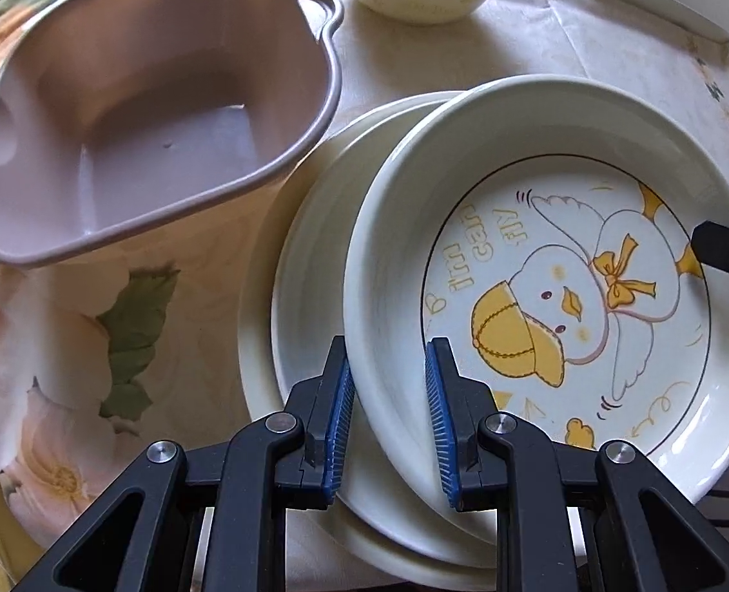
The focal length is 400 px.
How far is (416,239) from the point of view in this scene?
12.4 centimetres

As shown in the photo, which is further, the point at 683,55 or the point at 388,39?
the point at 683,55

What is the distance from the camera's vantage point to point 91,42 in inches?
4.92

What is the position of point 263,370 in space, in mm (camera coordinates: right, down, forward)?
(-30, 22, 114)

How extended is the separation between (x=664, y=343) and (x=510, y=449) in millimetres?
102

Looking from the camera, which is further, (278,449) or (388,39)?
(388,39)

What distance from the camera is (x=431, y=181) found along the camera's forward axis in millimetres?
122

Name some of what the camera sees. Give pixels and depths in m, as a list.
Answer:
- plain cream plate [294,318]: 0.114 m
- pink bear-shaped bowl [153,112]: 0.158 m

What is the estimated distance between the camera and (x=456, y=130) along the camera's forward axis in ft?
0.386

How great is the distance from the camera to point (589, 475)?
0.065m

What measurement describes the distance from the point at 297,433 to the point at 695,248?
0.538 ft

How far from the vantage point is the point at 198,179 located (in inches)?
6.02

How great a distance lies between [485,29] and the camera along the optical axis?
193 millimetres

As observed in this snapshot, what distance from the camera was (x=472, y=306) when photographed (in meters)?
0.125

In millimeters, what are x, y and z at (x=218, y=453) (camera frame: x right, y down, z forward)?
(-31, 35, 77)

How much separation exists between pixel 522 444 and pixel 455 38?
0.214 m

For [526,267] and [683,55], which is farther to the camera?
[683,55]

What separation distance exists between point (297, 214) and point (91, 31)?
0.142 meters
